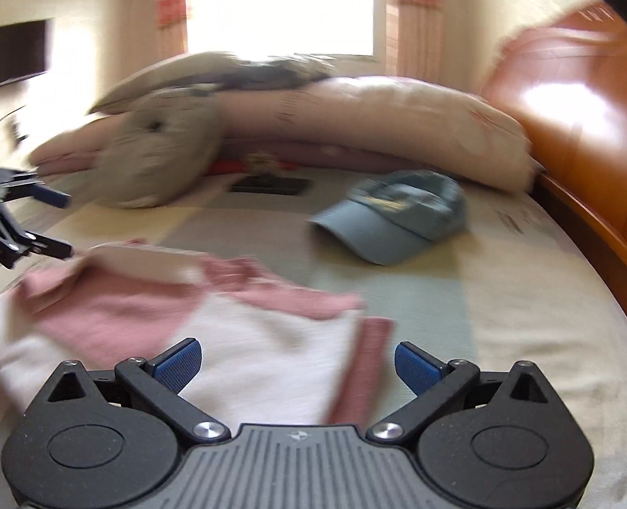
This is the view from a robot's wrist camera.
camera range to the pink-and-white garment located at column 245, row 343 (cm):
22.3
3D dist the bed located at column 513, row 319 to pixel column 116, row 209 (cm):
68.2
distant one of the blue cap located at column 395, row 221, the bed located at column 513, row 319:
blue cap
pixel column 116, row 209 camera distance (cm):
51.8
foreground pick, pixel column 83, row 317 vs pixel column 275, row 99:
pixel column 83, row 317
pixel column 271, row 360-pixel column 327, row 400 closer to camera:
pixel column 327, row 400
distance pixel column 275, row 99 to the pink-and-white garment located at column 245, row 343 (cm):
57.9
